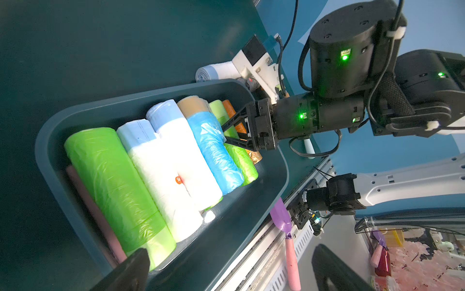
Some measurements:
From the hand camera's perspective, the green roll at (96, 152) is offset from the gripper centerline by 0.8 inches up.
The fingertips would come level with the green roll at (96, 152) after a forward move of 3.2 inches.
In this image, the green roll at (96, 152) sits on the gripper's left.
